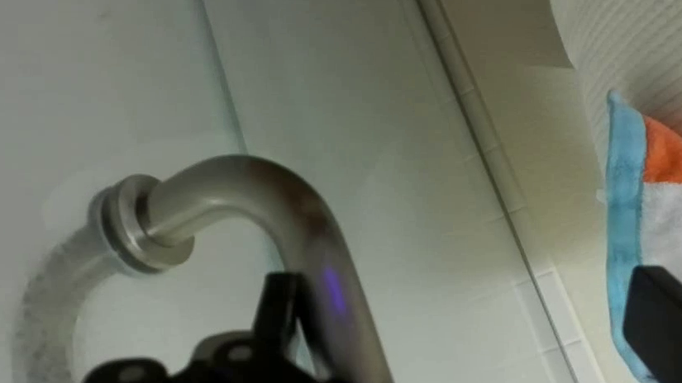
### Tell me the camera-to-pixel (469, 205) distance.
0.966 metres

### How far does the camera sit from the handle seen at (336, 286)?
0.148 metres

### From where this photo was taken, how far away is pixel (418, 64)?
1.038 metres

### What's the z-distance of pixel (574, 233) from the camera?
0.923 metres

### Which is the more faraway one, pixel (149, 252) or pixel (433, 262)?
pixel (433, 262)

